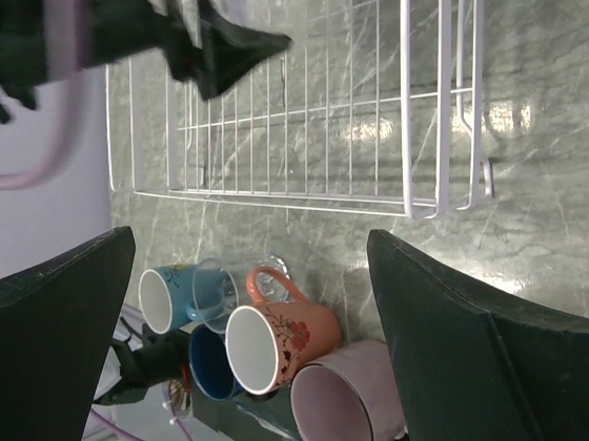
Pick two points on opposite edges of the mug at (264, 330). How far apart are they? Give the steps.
True size ≈ 10.0 cm
Edge pixels: (228, 357), (307, 299)
Apparent size = √((307 − 228)² + (357 − 299)²) = 98 px
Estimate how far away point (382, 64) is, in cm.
39.3
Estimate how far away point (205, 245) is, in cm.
61.6
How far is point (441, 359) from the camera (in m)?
0.088
